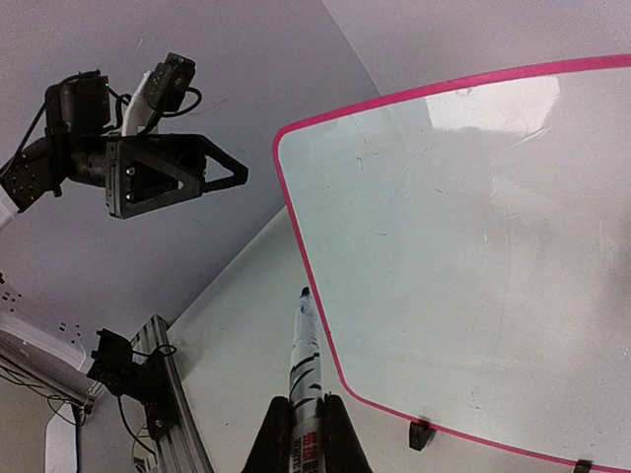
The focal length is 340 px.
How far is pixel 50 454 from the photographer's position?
59.3cm

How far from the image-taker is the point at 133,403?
56.3 centimetres

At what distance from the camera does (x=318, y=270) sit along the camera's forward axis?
286 mm

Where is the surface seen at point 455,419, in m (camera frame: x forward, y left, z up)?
(0.245, -0.127, -0.156)

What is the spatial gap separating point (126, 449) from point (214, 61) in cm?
76.6

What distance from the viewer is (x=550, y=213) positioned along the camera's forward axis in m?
0.140

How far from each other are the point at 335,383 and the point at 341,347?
0.098m

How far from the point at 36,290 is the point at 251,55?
0.661m

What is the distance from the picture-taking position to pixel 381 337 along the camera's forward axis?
267mm

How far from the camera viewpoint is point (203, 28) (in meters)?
0.560

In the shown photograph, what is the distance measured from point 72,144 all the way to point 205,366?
0.409 meters

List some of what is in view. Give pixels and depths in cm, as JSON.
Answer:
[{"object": "marker", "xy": [307, 345], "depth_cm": 10.9}]

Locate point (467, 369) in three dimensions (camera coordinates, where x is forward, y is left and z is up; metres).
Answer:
(0.217, -0.116, -0.096)

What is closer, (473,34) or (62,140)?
(62,140)

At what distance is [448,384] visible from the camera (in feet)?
0.774

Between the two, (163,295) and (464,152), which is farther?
(163,295)

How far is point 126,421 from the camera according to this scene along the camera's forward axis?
539mm
